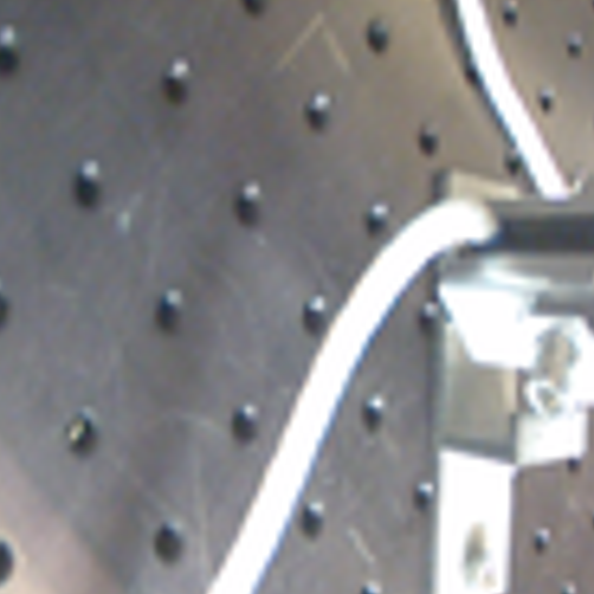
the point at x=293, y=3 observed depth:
5.9 inches
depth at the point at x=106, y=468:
4.9 inches
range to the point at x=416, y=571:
6.7 inches
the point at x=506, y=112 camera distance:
7.3 inches
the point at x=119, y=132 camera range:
5.0 inches
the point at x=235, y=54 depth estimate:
5.6 inches
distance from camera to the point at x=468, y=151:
7.1 inches
